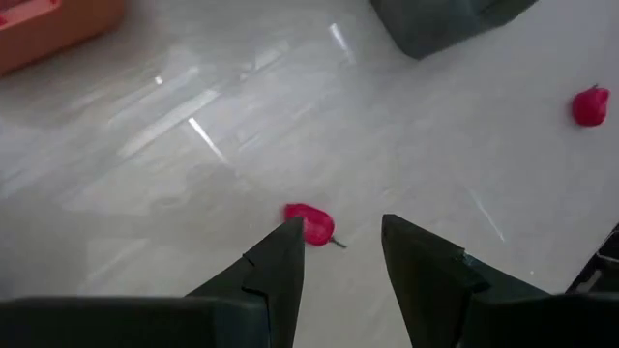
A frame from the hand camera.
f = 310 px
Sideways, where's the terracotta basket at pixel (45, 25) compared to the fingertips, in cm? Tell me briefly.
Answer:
For the terracotta basket: 14.7 centimetres left.
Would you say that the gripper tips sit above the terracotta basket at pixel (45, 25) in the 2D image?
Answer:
No.
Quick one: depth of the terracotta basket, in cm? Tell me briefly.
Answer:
It's about 16.0 centimetres away.
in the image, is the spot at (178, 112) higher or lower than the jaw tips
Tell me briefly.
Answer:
The spot at (178, 112) is higher in the image.
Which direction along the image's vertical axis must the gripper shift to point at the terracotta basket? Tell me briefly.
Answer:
Go up to aim at the terracotta basket.
